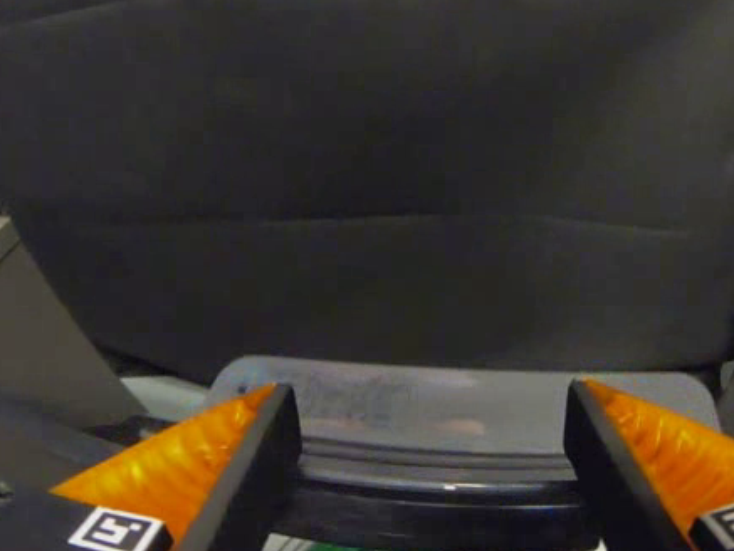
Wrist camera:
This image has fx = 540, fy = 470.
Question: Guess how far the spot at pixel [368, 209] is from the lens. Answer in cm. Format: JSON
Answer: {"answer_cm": 73.9}

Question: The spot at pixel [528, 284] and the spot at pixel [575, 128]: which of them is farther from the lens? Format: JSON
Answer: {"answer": "spot at pixel [528, 284]"}

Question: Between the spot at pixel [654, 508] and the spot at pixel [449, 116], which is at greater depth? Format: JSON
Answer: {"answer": "spot at pixel [449, 116]"}

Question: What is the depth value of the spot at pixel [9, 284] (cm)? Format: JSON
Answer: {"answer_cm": 27.7}

